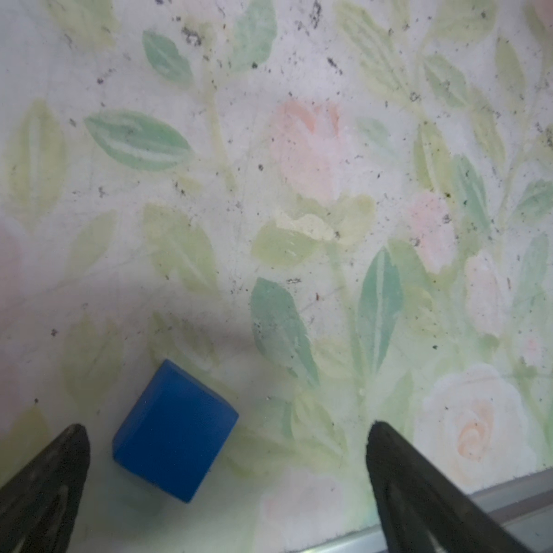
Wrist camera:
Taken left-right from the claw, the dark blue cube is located 0.7 inches to the left.
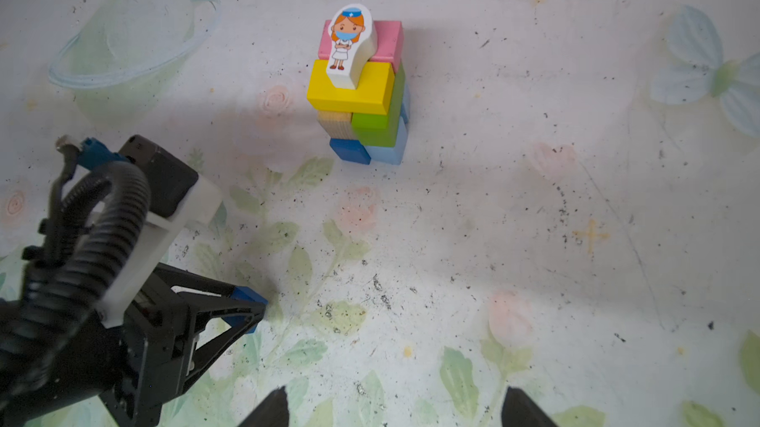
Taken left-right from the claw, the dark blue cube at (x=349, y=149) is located 1.5 inches to the left.
